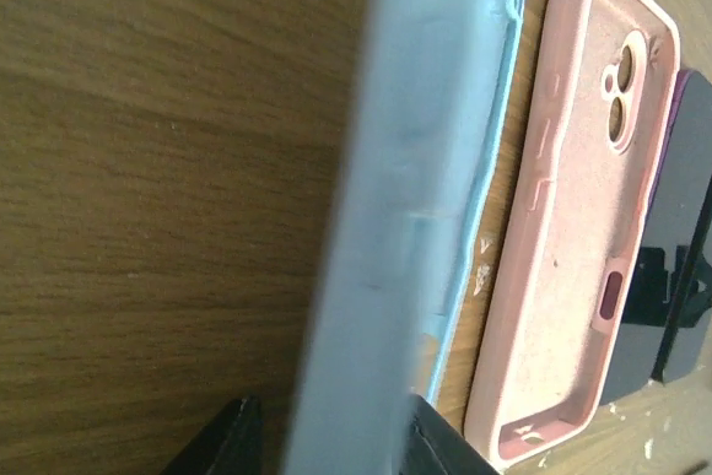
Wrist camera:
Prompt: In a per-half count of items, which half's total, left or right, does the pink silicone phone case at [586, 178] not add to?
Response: left

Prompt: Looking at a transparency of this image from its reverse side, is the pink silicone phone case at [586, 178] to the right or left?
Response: left

